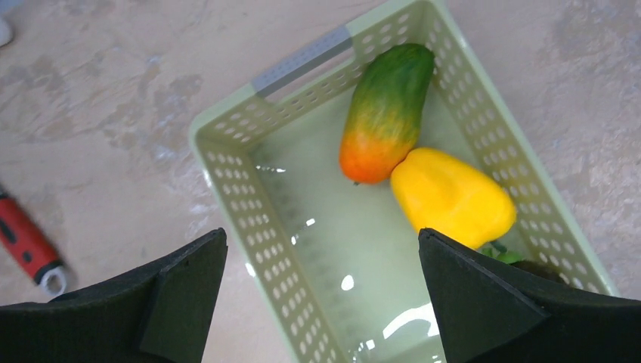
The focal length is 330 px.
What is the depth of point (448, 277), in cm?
11.8
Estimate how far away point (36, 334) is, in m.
0.053
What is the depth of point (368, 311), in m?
0.303
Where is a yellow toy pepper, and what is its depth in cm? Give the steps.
Location: (453, 200)
Edges: (392, 172), (506, 232)
Size in pixels = sqrt((506 - 392)**2 + (232 - 172)**2) = 129 px
Actual size ~ 9.2 cm
Depth = focal length * actual size / size in pixels = 330 * 9.2 / 129 = 23.5 cm
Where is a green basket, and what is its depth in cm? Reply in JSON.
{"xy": [335, 266], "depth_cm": 31.0}
